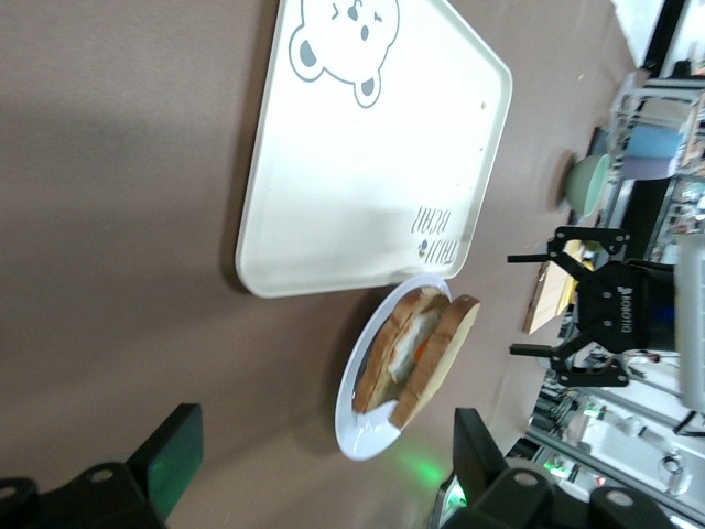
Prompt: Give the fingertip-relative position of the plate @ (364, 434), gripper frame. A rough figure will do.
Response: right: 19 mm, down: 147 mm, forward: 295 mm

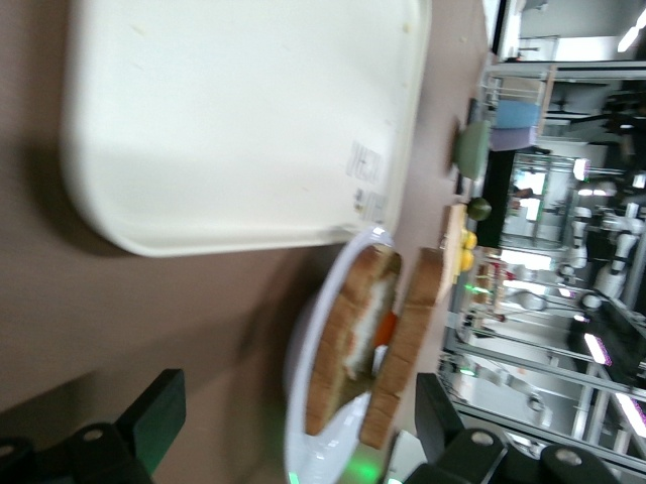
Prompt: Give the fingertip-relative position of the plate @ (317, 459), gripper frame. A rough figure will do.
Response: right: 3 mm, down: 115 mm, forward: 129 mm

